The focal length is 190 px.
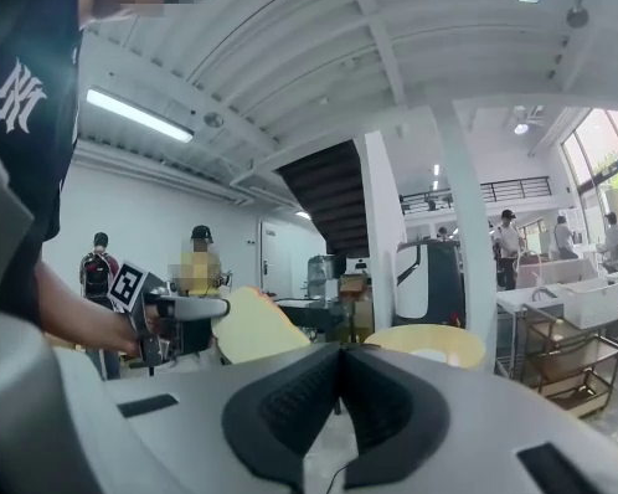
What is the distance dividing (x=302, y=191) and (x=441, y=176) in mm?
6172

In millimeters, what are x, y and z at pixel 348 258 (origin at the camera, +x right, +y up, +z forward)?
(561, -171, 2667)

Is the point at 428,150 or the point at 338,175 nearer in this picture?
the point at 338,175

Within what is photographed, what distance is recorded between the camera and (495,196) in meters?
4.70

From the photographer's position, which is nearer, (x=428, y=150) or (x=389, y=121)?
(x=389, y=121)

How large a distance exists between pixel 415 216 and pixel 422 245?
16.585ft

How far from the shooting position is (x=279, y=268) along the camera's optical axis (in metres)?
4.51

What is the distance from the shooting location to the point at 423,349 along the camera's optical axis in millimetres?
673

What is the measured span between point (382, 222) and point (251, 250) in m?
2.83

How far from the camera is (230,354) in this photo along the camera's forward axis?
0.24 metres

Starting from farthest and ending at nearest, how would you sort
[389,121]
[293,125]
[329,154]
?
[329,154] > [293,125] > [389,121]

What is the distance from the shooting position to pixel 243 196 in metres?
3.44

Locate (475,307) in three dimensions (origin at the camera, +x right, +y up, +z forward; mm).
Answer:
(1214, -450, 1023)

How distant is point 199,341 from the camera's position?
272 millimetres

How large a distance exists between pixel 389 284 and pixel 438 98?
79.27 inches

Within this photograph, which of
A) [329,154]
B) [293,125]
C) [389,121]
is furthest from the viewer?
[329,154]

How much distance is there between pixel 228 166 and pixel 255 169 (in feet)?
1.95

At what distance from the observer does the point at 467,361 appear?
1.579ft

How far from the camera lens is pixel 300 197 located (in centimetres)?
325.1

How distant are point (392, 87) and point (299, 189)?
208.2 centimetres

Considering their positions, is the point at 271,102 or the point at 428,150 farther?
the point at 428,150

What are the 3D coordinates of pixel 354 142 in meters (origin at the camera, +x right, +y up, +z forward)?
(0.577, 1.427, 2.305)

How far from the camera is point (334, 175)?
8.996 ft
